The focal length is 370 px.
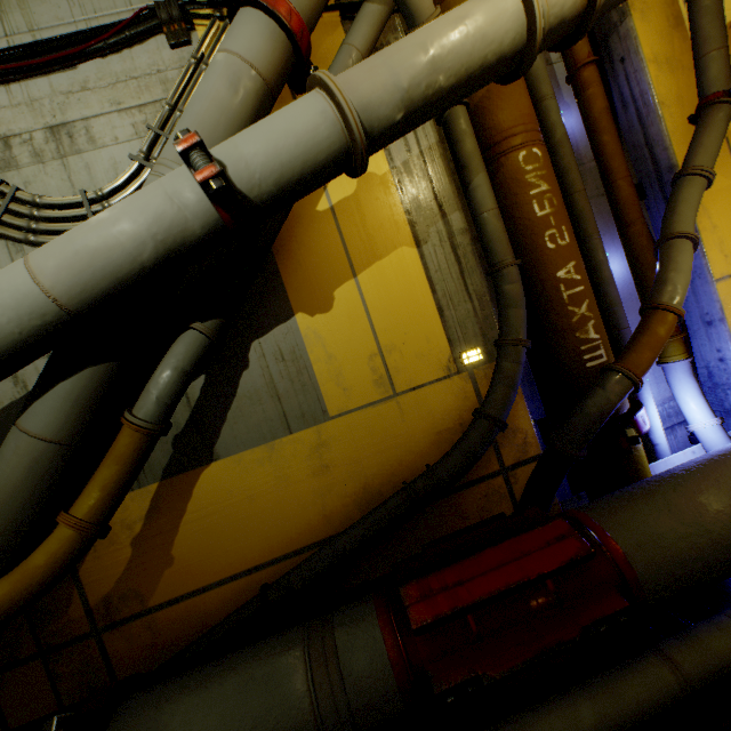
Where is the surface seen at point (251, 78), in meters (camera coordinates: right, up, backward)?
(-0.83, 2.11, -2.68)

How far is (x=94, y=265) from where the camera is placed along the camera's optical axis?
81.5 inches

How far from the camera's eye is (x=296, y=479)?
133 inches

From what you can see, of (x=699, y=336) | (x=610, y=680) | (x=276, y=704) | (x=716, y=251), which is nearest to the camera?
(x=610, y=680)

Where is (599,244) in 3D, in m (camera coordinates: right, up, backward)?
(2.42, 1.25, -3.78)

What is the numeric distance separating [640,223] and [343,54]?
3360 mm

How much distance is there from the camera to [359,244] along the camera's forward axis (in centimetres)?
346

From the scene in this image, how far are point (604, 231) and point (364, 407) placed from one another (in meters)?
3.49

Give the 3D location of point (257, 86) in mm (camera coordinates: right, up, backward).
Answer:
(-803, 2077, -2719)

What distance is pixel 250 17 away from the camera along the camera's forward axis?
2650 millimetres

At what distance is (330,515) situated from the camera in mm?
3402

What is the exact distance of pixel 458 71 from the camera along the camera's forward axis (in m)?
2.39

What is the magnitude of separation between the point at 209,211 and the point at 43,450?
77.4 inches

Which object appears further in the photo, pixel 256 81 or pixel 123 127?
pixel 123 127

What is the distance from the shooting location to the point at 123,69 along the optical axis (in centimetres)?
324

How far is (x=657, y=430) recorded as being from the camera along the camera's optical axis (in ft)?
12.6

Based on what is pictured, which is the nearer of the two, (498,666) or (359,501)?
(498,666)

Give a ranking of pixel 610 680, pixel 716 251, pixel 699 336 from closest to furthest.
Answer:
pixel 610 680 < pixel 716 251 < pixel 699 336

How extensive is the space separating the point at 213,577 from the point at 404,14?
16.8 feet

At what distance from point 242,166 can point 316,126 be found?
20.2 inches

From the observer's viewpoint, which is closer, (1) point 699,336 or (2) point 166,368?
(2) point 166,368

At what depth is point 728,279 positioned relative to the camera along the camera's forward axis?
3.91 m

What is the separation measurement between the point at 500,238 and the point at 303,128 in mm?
1994
